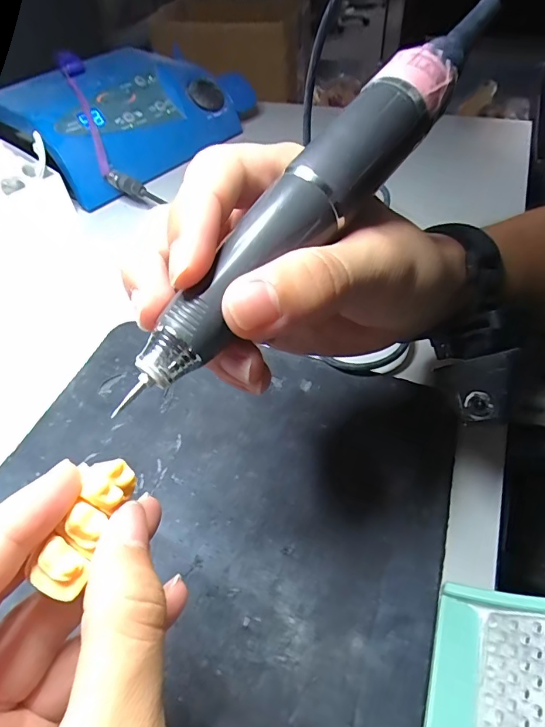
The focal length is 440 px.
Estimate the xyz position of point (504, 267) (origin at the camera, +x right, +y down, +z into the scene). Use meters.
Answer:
(0.113, -0.046, 0.214)

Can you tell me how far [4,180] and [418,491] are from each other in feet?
1.409

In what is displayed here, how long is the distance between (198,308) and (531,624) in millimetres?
175

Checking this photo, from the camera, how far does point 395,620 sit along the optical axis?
19.1cm

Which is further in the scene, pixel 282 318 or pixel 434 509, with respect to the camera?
pixel 434 509

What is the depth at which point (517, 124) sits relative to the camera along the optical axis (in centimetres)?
54.6

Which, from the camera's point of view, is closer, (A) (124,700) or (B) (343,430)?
(A) (124,700)

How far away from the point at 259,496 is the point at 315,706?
9.1 centimetres

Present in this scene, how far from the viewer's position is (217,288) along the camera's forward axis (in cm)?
12.0

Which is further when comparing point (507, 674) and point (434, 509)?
point (434, 509)

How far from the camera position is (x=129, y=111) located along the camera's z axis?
45.4 cm

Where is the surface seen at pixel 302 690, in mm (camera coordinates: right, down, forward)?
(12, 133, 177)

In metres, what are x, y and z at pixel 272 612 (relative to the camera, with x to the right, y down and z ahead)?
(0.000, 0.112, 0.195)

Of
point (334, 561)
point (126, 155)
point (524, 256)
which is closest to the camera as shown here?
point (334, 561)

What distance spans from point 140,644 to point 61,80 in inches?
20.98

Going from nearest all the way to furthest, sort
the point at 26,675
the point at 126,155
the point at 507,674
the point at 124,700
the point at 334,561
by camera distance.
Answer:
the point at 124,700, the point at 26,675, the point at 507,674, the point at 334,561, the point at 126,155

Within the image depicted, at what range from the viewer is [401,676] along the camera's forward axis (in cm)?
17.8

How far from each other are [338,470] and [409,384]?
0.245ft

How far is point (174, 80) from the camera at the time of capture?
19.20 inches

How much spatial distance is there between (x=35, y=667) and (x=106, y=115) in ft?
1.557

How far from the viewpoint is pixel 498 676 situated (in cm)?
16.8

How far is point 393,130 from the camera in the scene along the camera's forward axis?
0.144 meters

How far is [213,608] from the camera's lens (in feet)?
0.649
